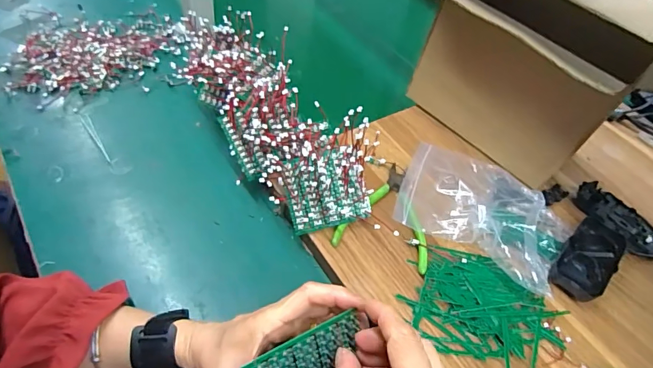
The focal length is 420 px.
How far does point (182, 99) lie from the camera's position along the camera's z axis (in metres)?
0.619

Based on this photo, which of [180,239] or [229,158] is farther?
[229,158]

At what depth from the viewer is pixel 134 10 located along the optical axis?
2.421 ft

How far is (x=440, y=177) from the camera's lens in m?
0.539

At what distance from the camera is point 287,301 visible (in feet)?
0.968

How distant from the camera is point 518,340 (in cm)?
41.6

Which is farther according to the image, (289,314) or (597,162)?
(597,162)

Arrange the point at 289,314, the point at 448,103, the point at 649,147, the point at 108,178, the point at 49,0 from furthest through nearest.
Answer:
the point at 49,0 > the point at 649,147 > the point at 448,103 > the point at 108,178 > the point at 289,314

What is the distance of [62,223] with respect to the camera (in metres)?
0.460

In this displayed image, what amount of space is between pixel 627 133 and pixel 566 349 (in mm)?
411

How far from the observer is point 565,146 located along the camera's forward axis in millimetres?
483

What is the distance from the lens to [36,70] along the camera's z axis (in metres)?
0.601

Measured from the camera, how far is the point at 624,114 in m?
0.679

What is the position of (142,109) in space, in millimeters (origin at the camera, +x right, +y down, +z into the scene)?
(-265, -107, 596)

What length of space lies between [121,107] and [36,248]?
0.236m

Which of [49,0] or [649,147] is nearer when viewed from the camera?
[649,147]

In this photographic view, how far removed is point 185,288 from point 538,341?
1.192ft

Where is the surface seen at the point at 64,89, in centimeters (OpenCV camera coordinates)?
(-37.5, -13.4, 58.8)

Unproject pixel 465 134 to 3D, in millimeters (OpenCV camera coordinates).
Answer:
(190, -67, 586)

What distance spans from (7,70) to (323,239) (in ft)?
1.743

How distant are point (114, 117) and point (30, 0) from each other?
0.349 m

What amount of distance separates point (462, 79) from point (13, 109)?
60.6 centimetres

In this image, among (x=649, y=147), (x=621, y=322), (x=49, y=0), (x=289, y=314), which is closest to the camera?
(x=289, y=314)
